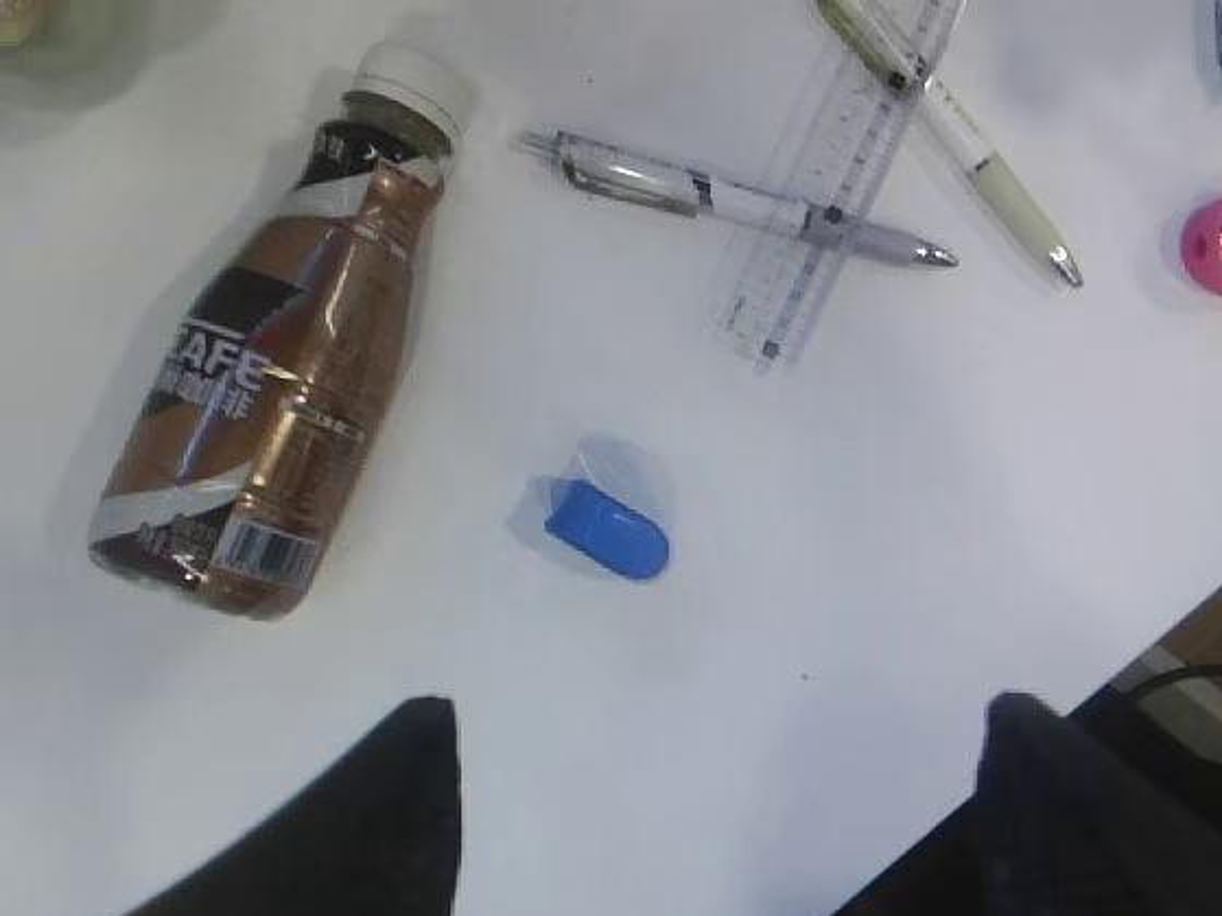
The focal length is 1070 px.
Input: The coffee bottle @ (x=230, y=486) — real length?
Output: approx. 6.3 inches
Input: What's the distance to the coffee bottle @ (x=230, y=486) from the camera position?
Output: approx. 10.8 inches
